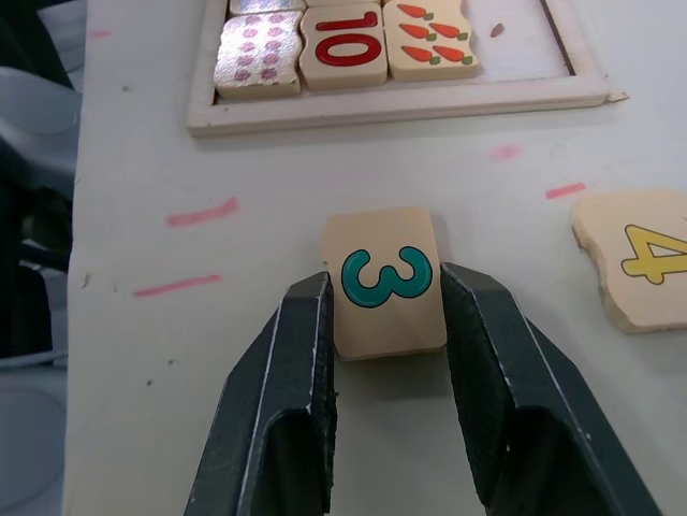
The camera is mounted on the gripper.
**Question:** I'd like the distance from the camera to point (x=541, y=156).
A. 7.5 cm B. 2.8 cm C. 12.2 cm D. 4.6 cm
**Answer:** C

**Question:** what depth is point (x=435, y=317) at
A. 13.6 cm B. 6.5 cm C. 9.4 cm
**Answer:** C

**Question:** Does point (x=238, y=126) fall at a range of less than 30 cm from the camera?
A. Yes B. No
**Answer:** A

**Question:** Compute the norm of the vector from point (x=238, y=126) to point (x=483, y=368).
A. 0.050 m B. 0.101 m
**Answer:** B

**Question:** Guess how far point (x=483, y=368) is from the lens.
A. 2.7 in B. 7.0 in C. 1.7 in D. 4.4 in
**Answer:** A

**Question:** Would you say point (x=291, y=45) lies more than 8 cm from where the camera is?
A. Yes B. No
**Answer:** A

